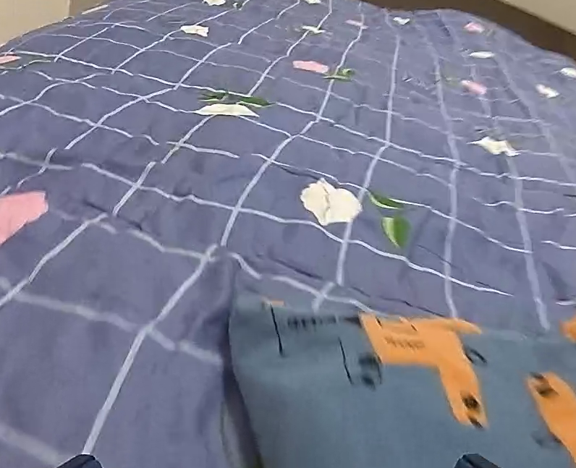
Range to the purple quilt @ x=142, y=179?
Roughly 33.3cm

Range to the surface at x=66, y=452?
Roughly 16.4cm

Range to the surface at x=344, y=349?
Roughly 20.0cm

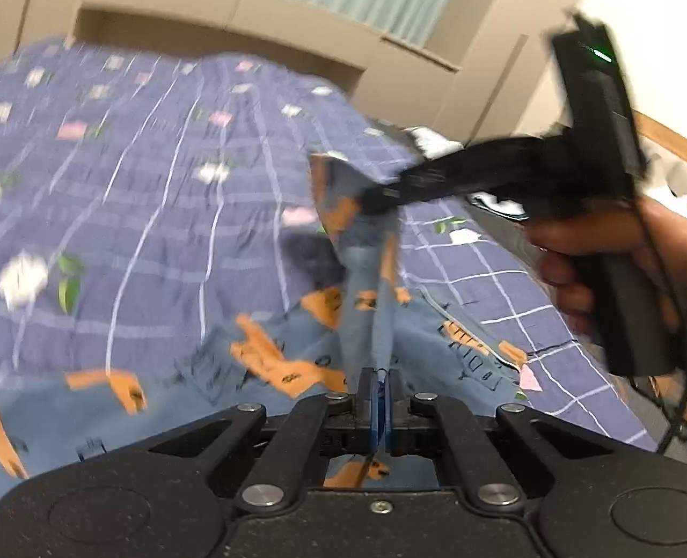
Range to the beige headboard @ x=227, y=3?
Roughly 133.8cm

Range to the purple checked bedspread @ x=108, y=180?
Roughly 37.6cm

Range to the pants @ x=280, y=342?
Roughly 26.7cm

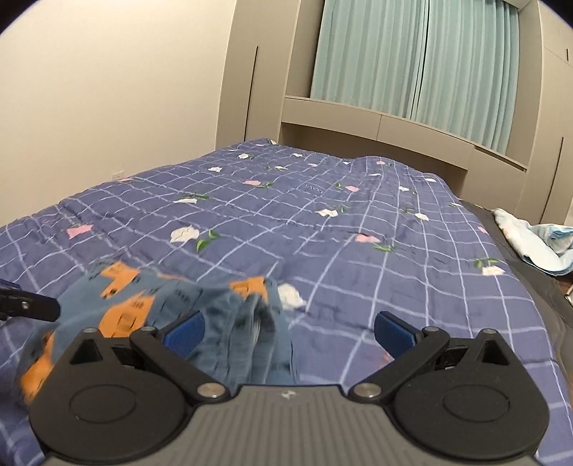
Range to the surface at x=203, y=195?
Roughly 54.2cm

Range to the pants @ x=172, y=305?
Roughly 18.6cm

Range to the surface at x=321, y=118?
Roughly 168.8cm

